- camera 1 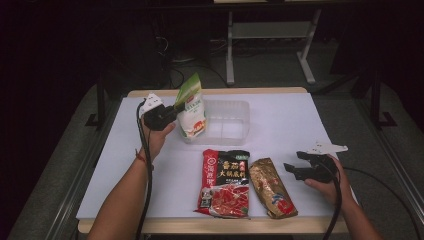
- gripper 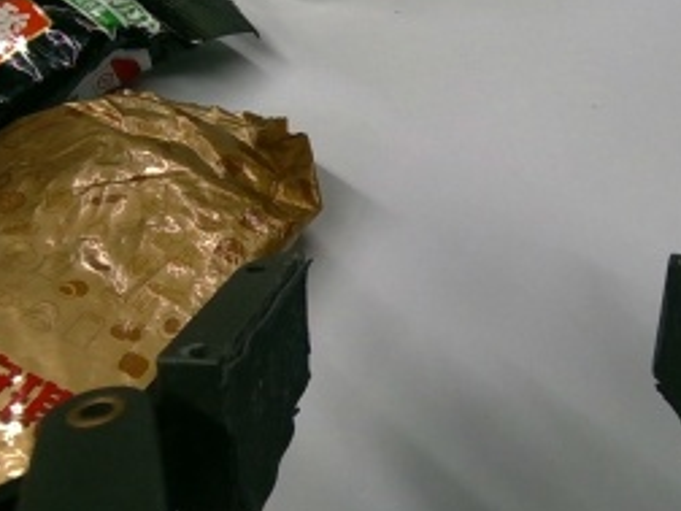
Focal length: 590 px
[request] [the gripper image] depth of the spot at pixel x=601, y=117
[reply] 16.8 cm
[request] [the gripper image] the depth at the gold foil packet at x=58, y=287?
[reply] 12.6 cm
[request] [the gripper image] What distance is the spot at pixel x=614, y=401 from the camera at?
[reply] 12.0 cm
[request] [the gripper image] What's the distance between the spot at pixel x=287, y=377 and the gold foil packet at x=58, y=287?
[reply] 6.3 cm
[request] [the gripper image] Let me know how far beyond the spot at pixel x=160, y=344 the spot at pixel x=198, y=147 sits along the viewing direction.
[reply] 3.3 cm
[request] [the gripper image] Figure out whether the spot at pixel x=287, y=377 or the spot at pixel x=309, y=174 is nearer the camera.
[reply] the spot at pixel x=287, y=377
